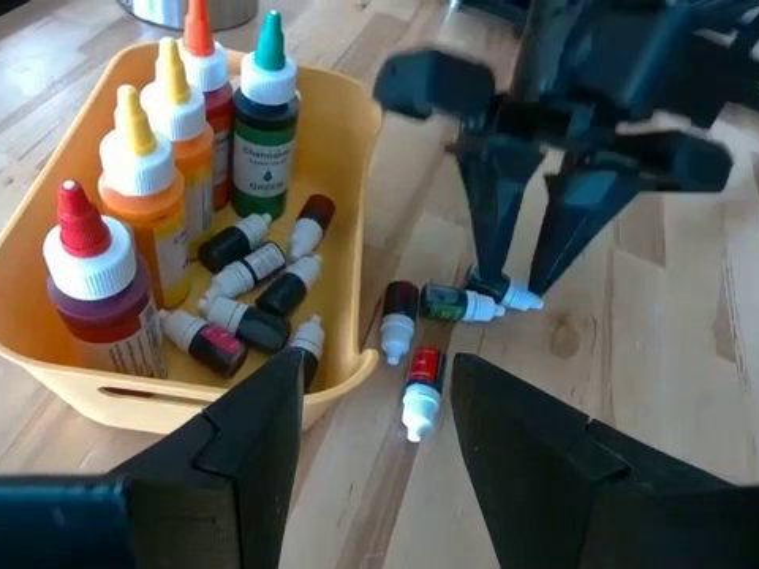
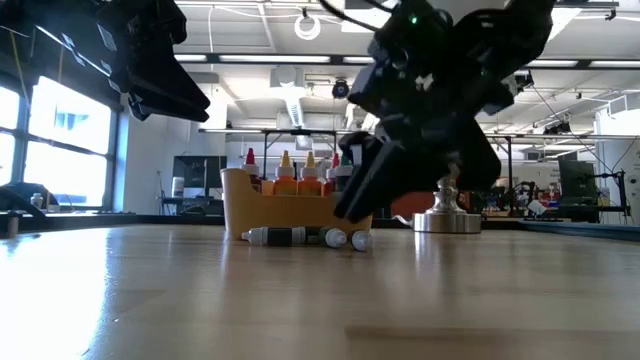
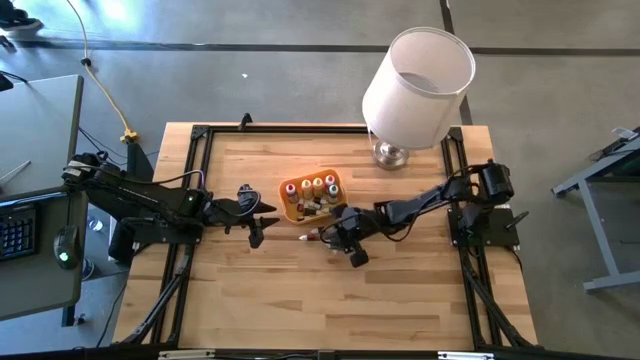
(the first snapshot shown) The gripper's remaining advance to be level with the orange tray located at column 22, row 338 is 6.9 centimeters.
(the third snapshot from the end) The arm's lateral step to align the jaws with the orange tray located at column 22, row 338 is 12.4 centimeters to the left.
